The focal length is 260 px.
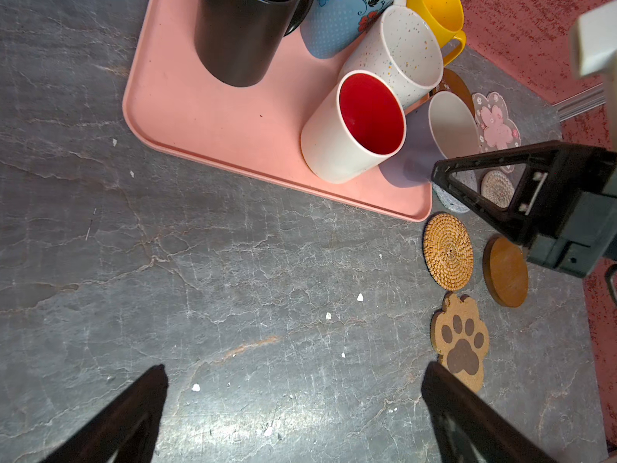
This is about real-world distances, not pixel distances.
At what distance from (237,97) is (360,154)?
5.76 inches

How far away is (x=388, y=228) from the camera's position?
35.6 centimetres

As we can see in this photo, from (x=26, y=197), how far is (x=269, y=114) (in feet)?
0.73

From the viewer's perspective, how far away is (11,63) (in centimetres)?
19.4

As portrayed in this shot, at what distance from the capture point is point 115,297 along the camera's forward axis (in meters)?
0.20

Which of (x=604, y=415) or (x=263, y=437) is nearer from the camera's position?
(x=263, y=437)

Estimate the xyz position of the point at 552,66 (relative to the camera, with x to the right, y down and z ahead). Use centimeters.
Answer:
(54.2, -34.4, 61.0)

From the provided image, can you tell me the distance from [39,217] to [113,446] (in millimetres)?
207

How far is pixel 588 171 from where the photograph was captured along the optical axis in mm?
167

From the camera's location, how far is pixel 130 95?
22.5 centimetres

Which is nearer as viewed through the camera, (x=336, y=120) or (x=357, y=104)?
(x=336, y=120)

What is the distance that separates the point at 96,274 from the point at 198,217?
90mm

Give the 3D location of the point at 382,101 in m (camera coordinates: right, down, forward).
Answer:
(0.078, -0.130, 0.282)

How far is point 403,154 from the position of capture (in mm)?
322

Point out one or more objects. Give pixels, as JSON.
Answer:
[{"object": "grey coaster", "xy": [447, 203]}]

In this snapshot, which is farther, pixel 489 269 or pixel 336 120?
pixel 489 269

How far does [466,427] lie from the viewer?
0.07 metres

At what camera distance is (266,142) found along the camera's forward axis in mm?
287
